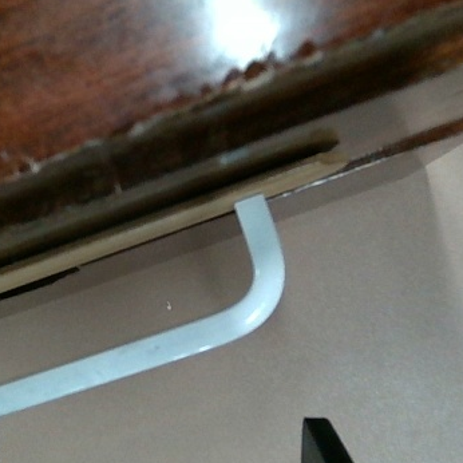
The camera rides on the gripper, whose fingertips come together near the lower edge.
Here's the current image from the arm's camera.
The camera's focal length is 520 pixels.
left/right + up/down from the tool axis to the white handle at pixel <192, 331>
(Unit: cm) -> right: 1.3 centimeters, then up: 4.7 centimeters
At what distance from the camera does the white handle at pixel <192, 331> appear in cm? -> 12.0 centimeters
